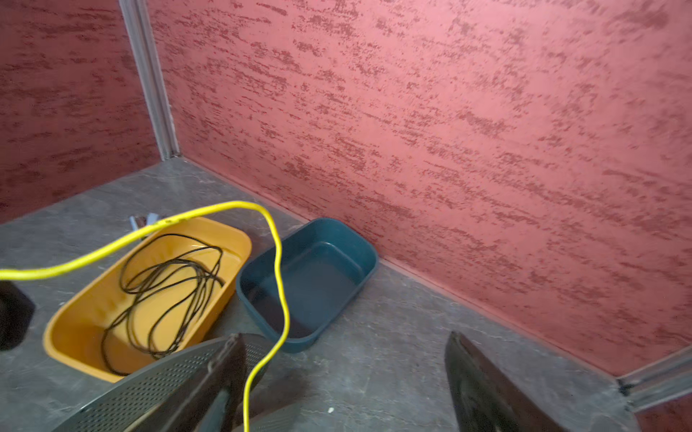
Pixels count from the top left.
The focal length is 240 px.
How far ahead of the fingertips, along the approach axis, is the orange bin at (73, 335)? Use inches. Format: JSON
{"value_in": 5.9}
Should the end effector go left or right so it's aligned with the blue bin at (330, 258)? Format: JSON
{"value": "left"}
